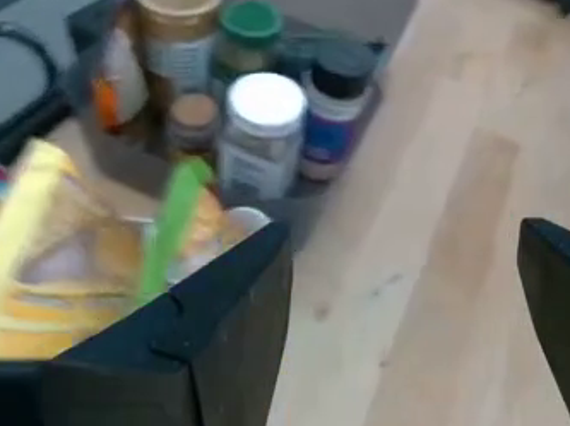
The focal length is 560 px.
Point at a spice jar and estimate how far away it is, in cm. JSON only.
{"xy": [264, 125], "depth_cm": 32.7}
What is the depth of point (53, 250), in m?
0.24
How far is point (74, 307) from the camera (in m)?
0.24
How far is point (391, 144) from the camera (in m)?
0.49
